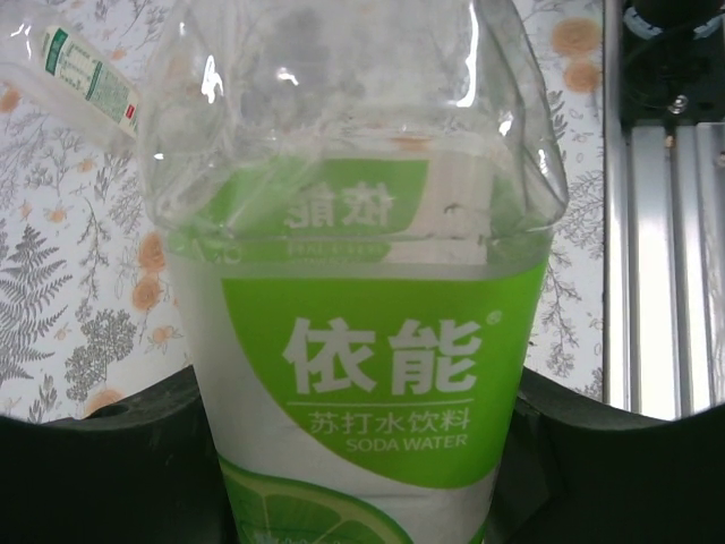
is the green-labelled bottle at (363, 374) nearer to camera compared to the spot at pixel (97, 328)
Yes.
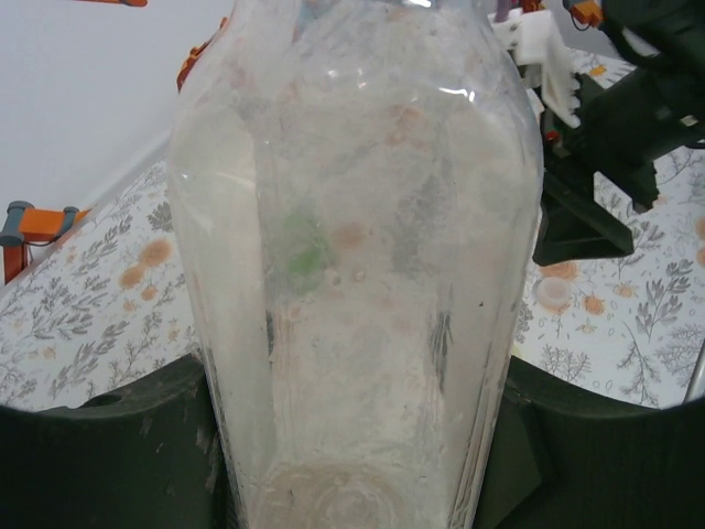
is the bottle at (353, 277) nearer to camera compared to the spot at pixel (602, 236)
Yes.
